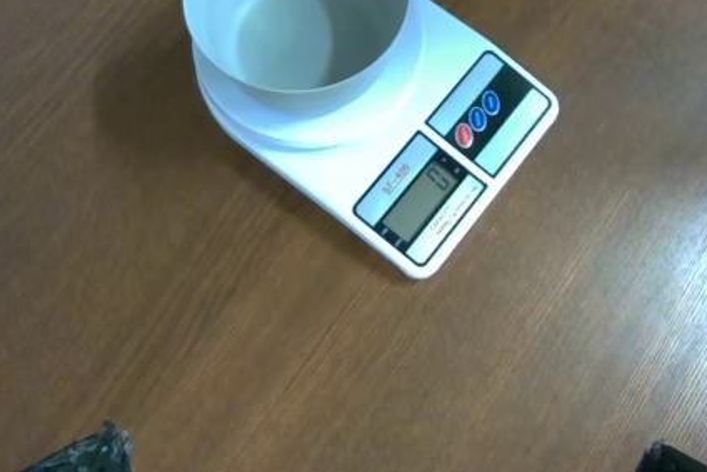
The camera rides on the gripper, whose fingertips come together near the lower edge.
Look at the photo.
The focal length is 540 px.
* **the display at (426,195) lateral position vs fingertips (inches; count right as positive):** 0.8
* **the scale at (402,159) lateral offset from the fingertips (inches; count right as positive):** 0.3
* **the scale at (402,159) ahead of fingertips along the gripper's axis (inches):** 10.2
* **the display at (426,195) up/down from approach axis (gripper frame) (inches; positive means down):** 1.1
